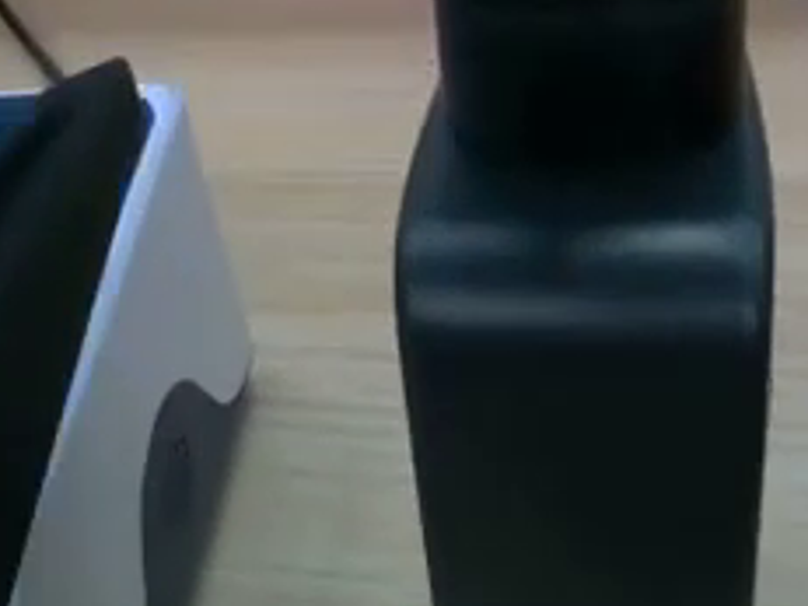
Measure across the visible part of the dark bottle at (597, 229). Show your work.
True span ≈ 3.1 cm
Endpoints: (400, 229), (771, 229)
Span in the image = 771 − 400 = 371 px
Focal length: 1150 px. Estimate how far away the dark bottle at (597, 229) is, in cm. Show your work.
Distance = focal length × true span ÷ span in the image = 1150 × 3.1 ÷ 371 = 9.6 cm
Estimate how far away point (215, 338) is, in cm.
20.8
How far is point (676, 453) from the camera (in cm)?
9.5
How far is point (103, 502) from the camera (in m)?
0.154
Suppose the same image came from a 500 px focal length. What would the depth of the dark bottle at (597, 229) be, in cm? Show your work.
Distance = focal length × true span ÷ span in the image = 500 × 3.1 ÷ 371 = 4.2 cm
